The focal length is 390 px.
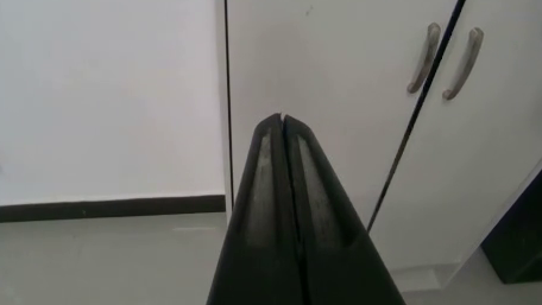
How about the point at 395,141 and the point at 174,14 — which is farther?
the point at 174,14

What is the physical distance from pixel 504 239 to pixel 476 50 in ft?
2.33

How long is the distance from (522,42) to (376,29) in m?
0.20

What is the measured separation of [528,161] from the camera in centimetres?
67.3

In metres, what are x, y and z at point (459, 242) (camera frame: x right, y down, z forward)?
(0.398, 0.192, 0.850)

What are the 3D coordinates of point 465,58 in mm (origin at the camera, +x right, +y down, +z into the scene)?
(241, -117, 495)

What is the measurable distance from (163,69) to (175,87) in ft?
0.16

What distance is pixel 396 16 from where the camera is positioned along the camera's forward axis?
0.43 meters

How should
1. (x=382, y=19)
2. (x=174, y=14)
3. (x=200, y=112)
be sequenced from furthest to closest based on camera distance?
(x=200, y=112)
(x=174, y=14)
(x=382, y=19)

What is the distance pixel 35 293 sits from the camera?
3.117 ft

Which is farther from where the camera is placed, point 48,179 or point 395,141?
point 48,179

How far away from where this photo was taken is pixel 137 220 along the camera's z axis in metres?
1.09

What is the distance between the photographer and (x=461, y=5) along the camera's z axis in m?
0.45

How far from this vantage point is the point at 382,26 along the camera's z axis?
1.450ft

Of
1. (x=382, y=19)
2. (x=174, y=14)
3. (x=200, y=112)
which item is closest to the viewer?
(x=382, y=19)

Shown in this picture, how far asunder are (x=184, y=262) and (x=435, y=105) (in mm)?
752

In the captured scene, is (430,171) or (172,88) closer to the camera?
(430,171)

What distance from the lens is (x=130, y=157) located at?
0.95 meters

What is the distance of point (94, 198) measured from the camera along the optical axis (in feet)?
3.41

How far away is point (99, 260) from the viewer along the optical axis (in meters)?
1.01

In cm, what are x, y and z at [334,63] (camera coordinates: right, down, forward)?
(7.5, -10.7, 46.7)

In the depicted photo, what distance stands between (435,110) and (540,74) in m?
0.14

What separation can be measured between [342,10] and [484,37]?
0.620ft
